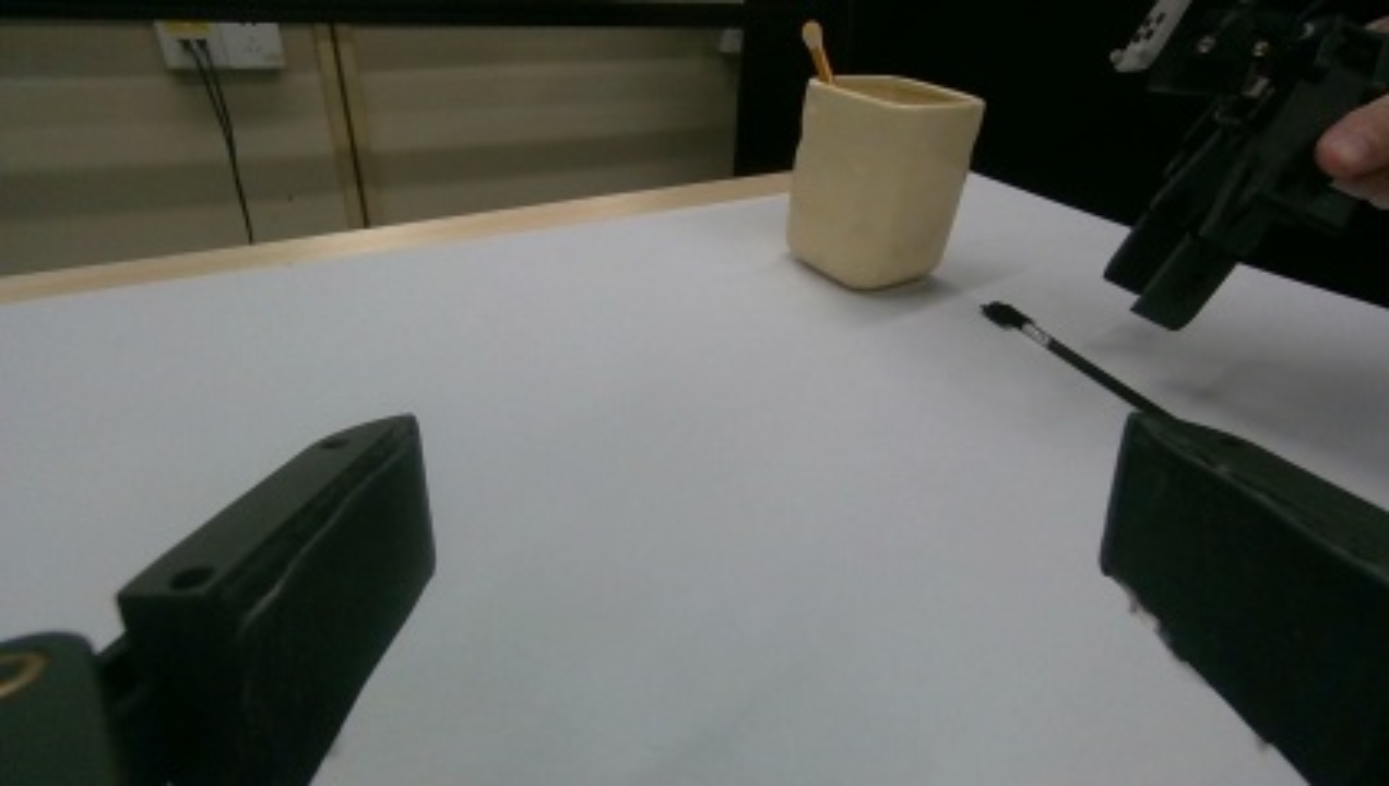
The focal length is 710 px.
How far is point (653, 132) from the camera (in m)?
1.740
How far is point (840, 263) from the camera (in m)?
0.428
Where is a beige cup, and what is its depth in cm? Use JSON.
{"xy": [889, 129], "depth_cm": 37.8}
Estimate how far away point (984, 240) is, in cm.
52.9
